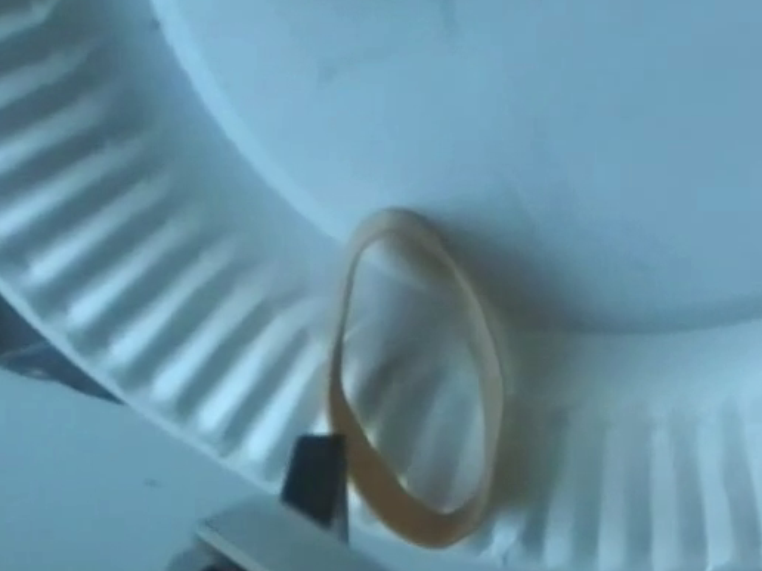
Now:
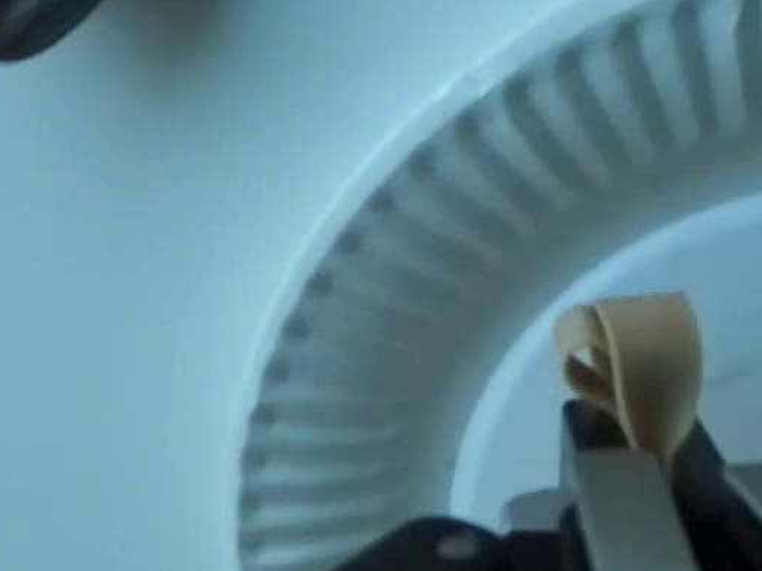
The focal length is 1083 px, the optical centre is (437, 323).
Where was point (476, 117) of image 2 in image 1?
out of view
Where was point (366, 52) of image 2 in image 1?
out of view
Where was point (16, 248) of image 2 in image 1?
out of view
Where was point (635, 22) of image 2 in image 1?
out of view
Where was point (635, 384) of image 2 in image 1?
moved
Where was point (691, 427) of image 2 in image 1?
on the gripper
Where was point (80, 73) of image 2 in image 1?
out of view
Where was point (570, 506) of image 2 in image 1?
on the gripper
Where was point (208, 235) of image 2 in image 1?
out of view
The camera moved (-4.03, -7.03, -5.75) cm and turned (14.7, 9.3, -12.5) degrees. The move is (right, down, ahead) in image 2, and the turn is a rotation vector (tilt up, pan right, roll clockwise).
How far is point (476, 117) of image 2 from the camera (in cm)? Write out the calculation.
Match in image 1: out of view, so can't triangulate
Depth: about 17.4 cm
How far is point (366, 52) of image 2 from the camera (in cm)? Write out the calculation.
Match in image 1: out of view, so can't triangulate
Depth: about 17.6 cm
